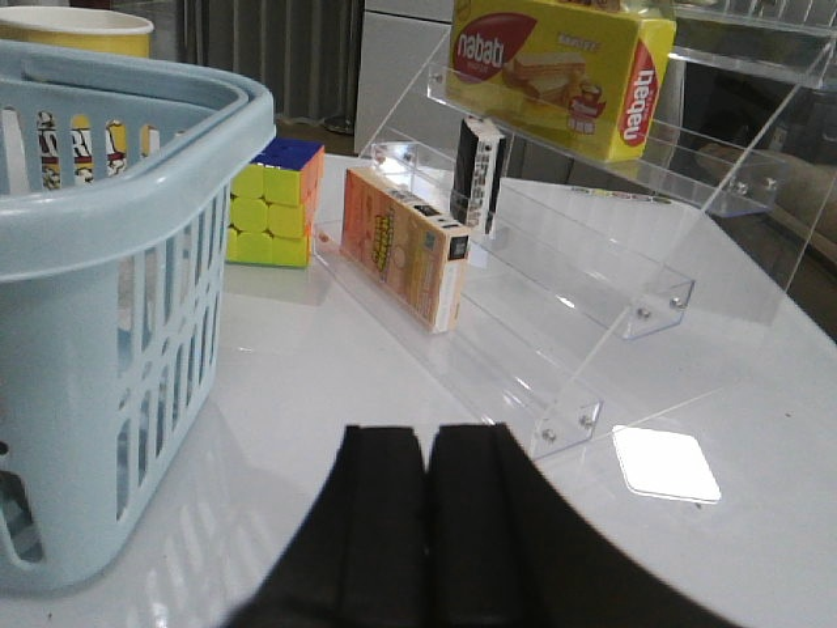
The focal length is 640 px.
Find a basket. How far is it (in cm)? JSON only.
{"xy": [111, 261], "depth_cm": 18.7}
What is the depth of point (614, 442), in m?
0.41
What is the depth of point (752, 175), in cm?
37.2
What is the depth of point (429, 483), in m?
0.10
